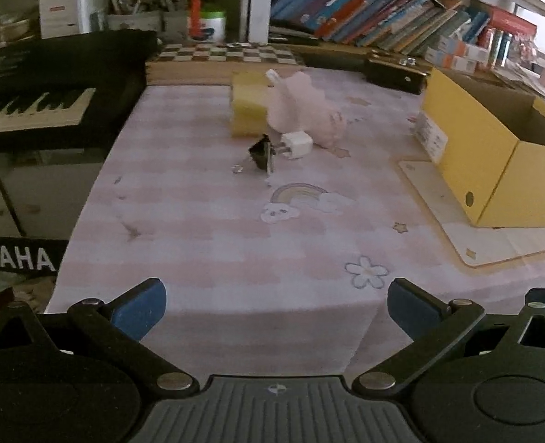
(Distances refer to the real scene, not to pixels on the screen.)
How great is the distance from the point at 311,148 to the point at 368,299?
8.34 inches

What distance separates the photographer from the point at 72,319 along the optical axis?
0.265 ft

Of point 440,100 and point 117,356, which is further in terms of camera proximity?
point 440,100

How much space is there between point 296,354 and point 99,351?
25.3cm

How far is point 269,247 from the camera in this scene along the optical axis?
30.8 cm

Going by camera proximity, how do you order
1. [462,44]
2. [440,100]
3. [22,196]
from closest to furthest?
[440,100], [462,44], [22,196]

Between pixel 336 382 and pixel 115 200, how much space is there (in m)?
0.326

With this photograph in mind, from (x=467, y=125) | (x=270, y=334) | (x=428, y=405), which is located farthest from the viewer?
(x=467, y=125)

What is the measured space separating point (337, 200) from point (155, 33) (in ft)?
1.867

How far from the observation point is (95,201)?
1.075 ft

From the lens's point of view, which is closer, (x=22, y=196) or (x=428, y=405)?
(x=428, y=405)

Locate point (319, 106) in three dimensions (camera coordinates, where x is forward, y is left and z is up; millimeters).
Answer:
(414, -59, 144)

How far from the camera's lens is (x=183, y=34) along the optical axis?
2.488 ft

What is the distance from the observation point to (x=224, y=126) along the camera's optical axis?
18.22 inches

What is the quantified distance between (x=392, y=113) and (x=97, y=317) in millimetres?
585

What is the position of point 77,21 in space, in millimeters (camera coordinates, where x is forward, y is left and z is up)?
(625, 472, 469)

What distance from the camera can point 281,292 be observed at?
27.3 centimetres

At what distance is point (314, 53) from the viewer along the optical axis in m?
0.707

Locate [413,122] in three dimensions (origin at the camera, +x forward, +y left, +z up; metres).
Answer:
(0.544, -0.244, 0.169)

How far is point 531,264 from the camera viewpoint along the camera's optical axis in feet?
1.026

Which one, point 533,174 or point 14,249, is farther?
point 14,249

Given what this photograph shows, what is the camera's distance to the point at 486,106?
1.509 ft

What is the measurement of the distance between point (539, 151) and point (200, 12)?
2.306ft
